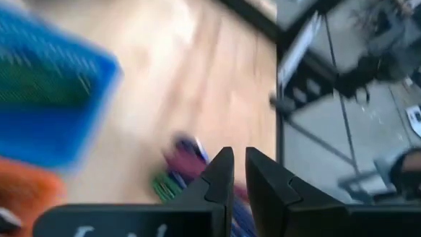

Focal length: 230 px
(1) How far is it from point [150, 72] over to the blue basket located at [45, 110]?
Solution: My estimate is 135mm.
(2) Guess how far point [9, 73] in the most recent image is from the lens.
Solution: I'd say 228mm.
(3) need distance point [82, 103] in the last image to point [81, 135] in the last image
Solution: 72mm or so.
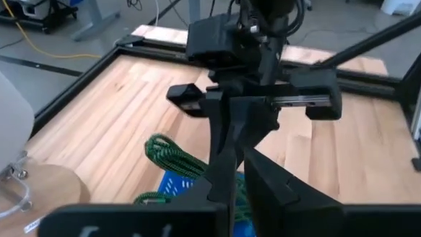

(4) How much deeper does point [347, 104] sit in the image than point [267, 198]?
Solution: by 452mm
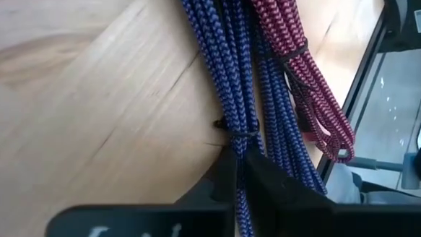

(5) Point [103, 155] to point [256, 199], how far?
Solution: Roughly 52mm in a straight line.
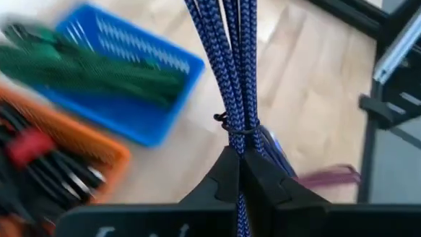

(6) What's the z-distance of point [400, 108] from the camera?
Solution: 533mm, roughly.
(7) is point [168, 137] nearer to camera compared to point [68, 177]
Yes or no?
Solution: No.
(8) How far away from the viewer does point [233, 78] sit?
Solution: I'd estimate 92mm.
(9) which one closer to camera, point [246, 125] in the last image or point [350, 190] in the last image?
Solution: point [246, 125] in the last image
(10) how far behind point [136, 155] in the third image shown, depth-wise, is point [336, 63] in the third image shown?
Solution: That's about 89mm.
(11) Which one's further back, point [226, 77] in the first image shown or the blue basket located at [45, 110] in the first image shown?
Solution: That's point [226, 77] in the first image shown.
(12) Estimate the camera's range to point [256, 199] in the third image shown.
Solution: 79mm from the camera.
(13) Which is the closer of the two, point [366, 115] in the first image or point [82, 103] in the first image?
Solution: Point [82, 103] in the first image is closer.
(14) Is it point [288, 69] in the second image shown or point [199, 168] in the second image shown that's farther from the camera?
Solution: The farther one is point [288, 69] in the second image shown.
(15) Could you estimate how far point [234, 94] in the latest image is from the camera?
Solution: I'd say 95mm.
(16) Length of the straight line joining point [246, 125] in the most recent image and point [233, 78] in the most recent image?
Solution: roughly 22mm
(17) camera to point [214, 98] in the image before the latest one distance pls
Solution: It's about 95mm away.
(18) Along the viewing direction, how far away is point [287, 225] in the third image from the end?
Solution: That's 57mm.
